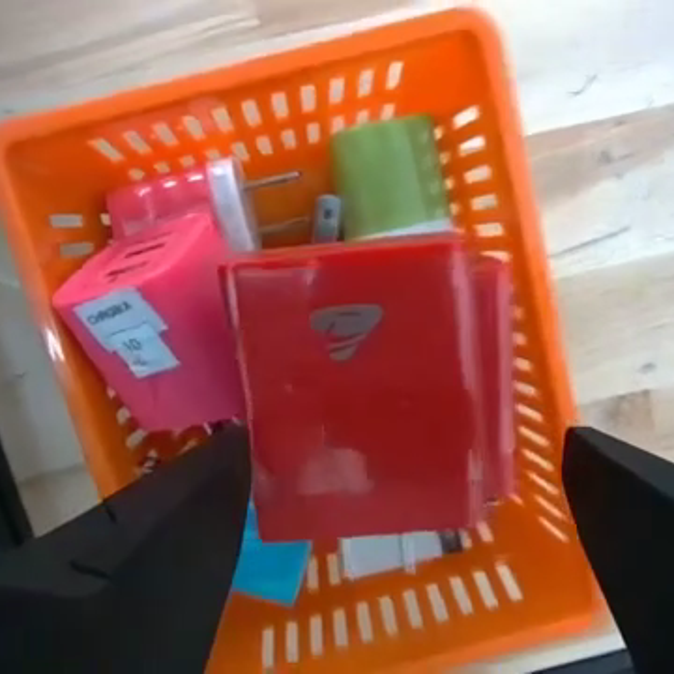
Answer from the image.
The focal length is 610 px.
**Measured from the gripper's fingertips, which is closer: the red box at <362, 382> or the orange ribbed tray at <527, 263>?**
the red box

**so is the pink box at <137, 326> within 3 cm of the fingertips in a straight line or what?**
no

